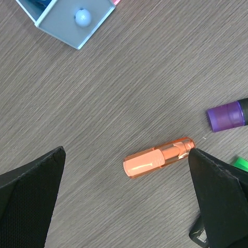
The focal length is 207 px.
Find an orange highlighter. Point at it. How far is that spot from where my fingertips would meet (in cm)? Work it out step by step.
Where the fingertips would meet: pixel (129, 152), depth ≈ 14.9 cm
Orange highlighter: pixel (158, 157), depth ≈ 23.1 cm
Ahead = object depth − fingertip depth = 23.1 − 14.9 = 8.2 cm
Right of the fingertips ≈ 3.1 cm
Down from the fingertips ≈ 1.6 cm
Straight-line distance = √(ahead² + right² + down²) = √(8.2² + 3.1² + 1.6²) = 8.9 cm
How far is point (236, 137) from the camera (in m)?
0.223
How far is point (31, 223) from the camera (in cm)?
9.7
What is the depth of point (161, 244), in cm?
24.3
